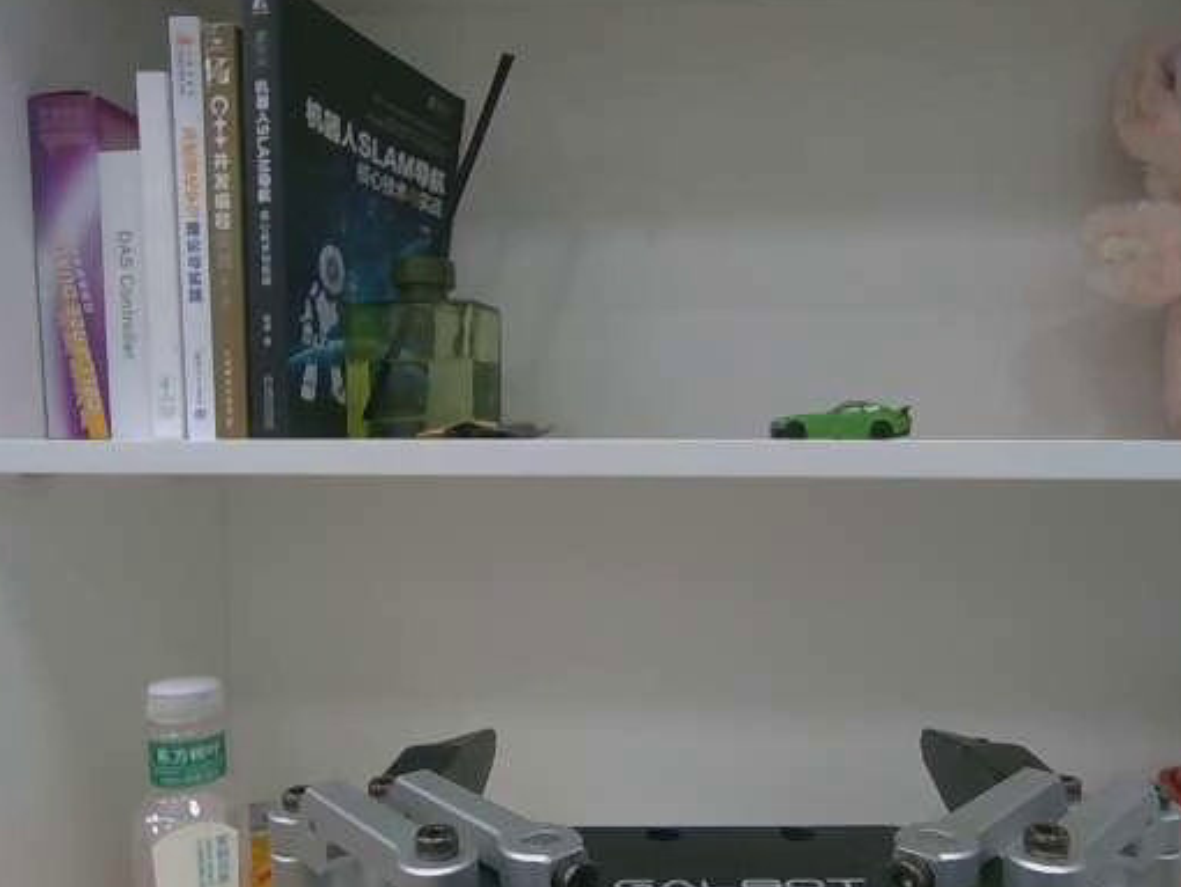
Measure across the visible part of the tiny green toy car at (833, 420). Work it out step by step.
Real size ~ 8.0 cm
Edges: (774, 420), (913, 420)
Apparent size = 913 - 774 = 139 px
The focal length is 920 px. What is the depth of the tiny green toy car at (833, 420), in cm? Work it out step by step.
Distance = focal length * real size / apparent size = 920 * 8.0 / 139 = 52.9 cm
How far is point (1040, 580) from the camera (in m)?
0.67
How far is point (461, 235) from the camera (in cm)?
69.1
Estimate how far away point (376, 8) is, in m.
0.67
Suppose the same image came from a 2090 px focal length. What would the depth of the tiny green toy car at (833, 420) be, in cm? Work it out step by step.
Distance = focal length * real size / apparent size = 2090 * 8.0 / 139 = 120.3 cm
